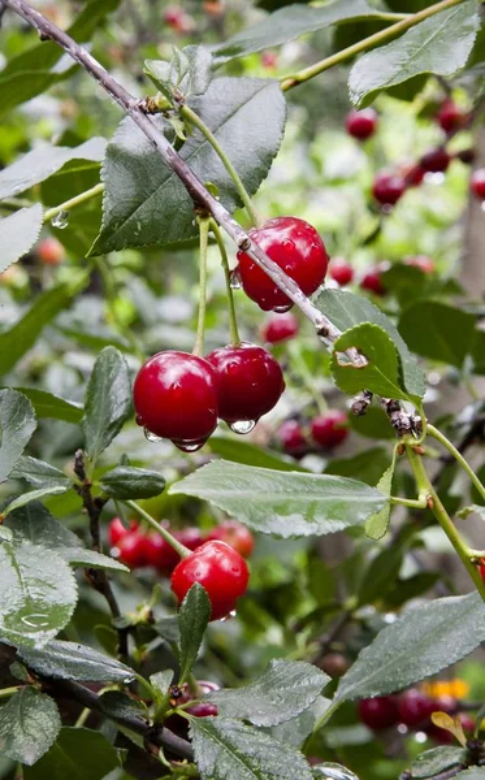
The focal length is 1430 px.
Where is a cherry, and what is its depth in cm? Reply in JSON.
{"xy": [177, 398], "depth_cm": 30.7}
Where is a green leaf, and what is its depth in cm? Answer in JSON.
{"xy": [281, 497], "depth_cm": 27.4}
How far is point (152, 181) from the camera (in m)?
0.32
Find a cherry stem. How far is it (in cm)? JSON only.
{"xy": [202, 286], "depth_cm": 31.2}
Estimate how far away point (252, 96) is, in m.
0.35
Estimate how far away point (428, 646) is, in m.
0.33
